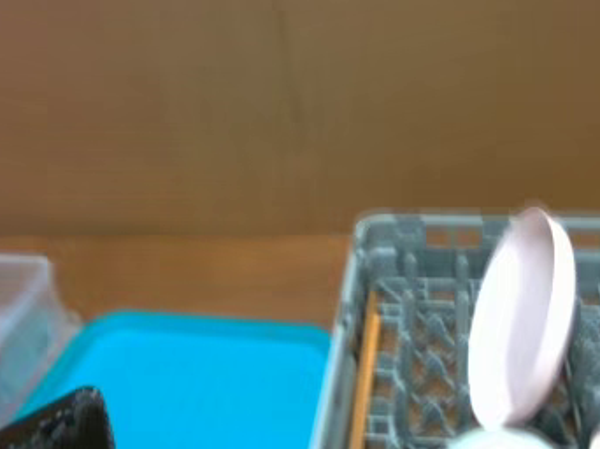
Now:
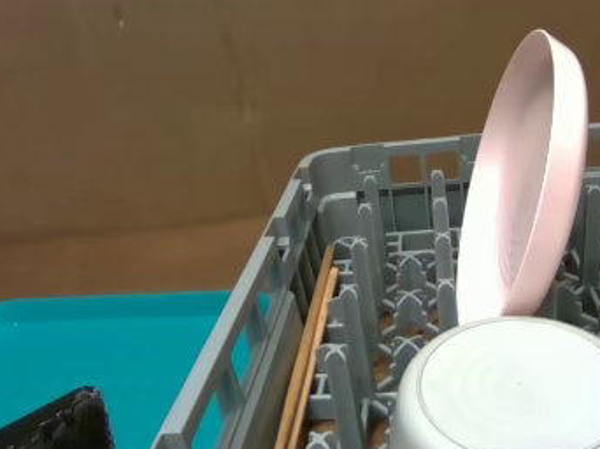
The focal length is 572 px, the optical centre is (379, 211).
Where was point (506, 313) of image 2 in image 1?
[506, 424]
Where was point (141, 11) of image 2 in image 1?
[223, 74]
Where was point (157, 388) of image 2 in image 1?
[252, 406]
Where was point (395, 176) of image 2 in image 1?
[429, 240]
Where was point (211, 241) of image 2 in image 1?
[272, 256]
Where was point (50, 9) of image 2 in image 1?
[145, 66]
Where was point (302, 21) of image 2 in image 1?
[359, 93]
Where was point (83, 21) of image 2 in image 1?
[173, 77]
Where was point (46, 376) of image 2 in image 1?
[168, 385]
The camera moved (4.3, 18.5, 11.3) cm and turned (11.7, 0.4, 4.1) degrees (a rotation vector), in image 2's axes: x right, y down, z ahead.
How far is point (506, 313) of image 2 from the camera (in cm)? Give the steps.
Same point in image 1: (506, 424)
Lens distortion: small
With the camera's turn undone = (506, 424) rotated by (-11.7, -0.4, -4.1) degrees = (536, 558)
Parallax in y = 558 − 313 = 245 px
Pixels from centre = 558 − 211 = 347 px
Depth = (focal length × move down − pixels from centre × move ahead) / parallax = (572 × 18.5 − 347 × 11.3) / 245 = (10582 − 3921.1) / 245 = 6660.9 / 245 = 27.2 cm
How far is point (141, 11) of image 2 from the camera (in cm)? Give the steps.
Same point in image 1: (223, 74)
Lens distortion: small
With the camera's turn undone = (223, 74) rotated by (-11.7, -0.4, -4.1) degrees = (218, 204)
Parallax in y = 204 − 11 = 193 px
Pixels from centre = 204 − 211 = -7 px
Depth = (focal length × move down − pixels from centre × move ahead) / parallax = (572 × 18.5 − (-7) × 11.3) / 193 = (10582 − (-79.1)) / 193 = 10661.1 / 193 = 55.2 cm
